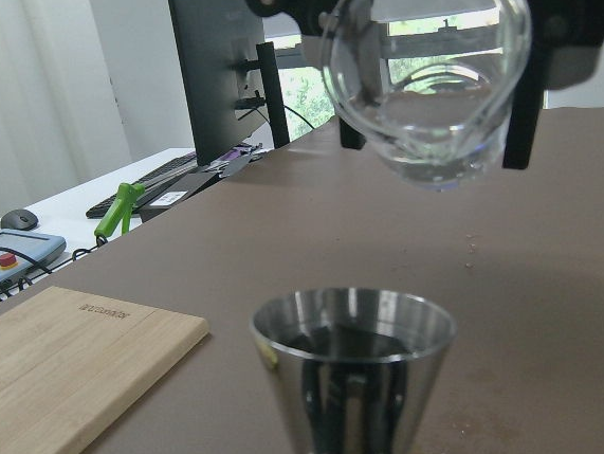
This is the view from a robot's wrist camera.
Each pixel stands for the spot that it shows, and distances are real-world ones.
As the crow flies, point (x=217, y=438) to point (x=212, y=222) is 44.7 centimeters.
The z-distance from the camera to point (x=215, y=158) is 100.6 centimeters.
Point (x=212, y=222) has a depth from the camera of 77.0 centimeters.
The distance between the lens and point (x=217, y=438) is 36.2 centimeters.
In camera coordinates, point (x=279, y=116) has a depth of 117.8 centimeters.
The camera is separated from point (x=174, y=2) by 86.1 centimeters.
